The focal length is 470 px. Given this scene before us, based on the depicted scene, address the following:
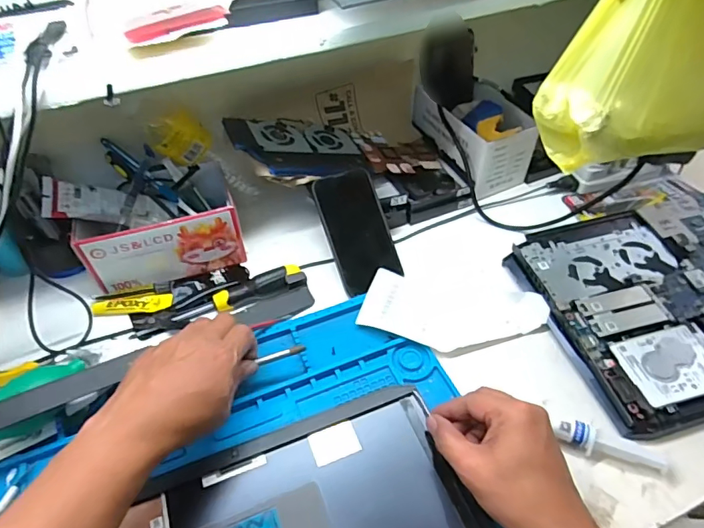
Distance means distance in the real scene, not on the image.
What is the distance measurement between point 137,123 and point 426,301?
0.416 m

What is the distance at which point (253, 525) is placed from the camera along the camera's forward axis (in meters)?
0.392

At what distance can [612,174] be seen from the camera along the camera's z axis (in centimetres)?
69.5

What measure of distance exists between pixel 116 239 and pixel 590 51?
0.491m

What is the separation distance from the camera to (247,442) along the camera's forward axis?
43.6 centimetres

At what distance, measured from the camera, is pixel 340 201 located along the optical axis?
1.874 feet

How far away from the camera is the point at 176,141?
566 mm

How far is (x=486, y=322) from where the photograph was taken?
541 mm

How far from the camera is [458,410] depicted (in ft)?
1.377

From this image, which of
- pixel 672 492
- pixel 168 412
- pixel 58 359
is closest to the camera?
pixel 168 412

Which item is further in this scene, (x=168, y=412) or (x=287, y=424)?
(x=287, y=424)

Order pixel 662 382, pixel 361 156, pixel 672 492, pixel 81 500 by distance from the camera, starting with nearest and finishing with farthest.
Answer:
pixel 81 500, pixel 672 492, pixel 662 382, pixel 361 156

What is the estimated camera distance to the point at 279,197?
658mm

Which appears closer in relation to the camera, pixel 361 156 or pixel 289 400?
pixel 289 400

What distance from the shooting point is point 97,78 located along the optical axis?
0.386 m

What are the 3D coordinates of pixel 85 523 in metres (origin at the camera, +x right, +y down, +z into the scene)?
(-0.169, 0.164, 0.296)

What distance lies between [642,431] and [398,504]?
0.772 feet

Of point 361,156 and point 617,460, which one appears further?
point 361,156

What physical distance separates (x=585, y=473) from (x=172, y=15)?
52.8cm

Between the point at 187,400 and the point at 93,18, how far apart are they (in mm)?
328

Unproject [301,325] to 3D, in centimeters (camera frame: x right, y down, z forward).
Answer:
(-5.7, 6.9, 53.2)

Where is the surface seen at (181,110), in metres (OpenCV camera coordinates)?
(-0.209, -0.188, 0.580)

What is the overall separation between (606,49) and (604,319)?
0.887 ft
